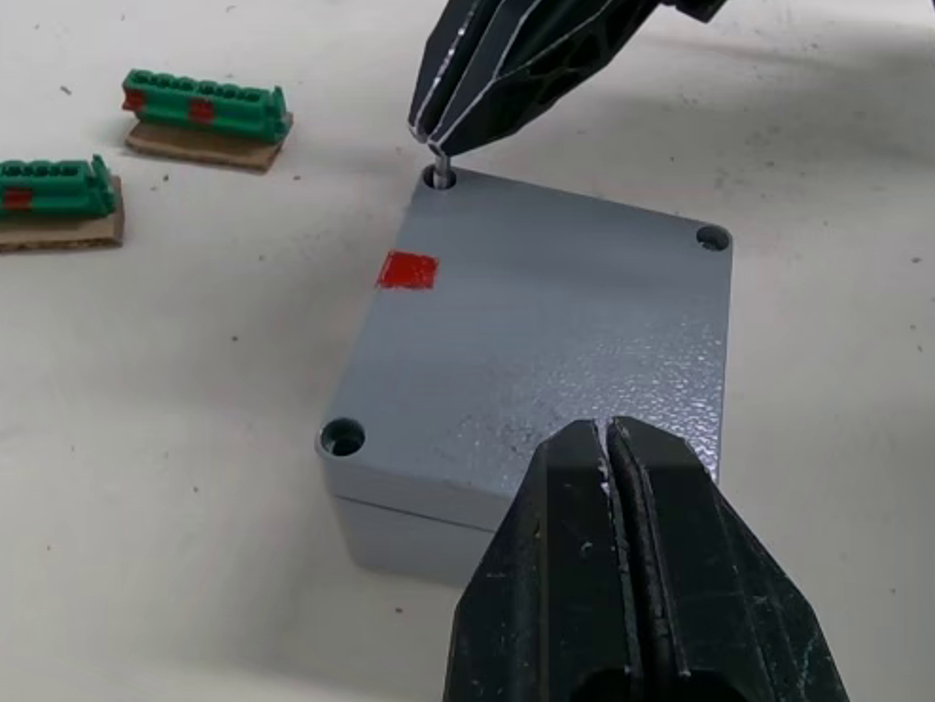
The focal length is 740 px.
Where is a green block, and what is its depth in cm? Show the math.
Position in the image: (163, 99)
Endpoints: (126, 96), (287, 116)
Apparent span = √((287 - 126)² + (116 - 96)²) = 162 px
Real span ≈ 4.9 cm
Depth = focal length · real span / apparent span = 740 · 4.9 / 162 = 22.4 cm
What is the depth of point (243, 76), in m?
0.259
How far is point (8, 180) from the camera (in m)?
0.199
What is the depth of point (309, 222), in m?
0.228
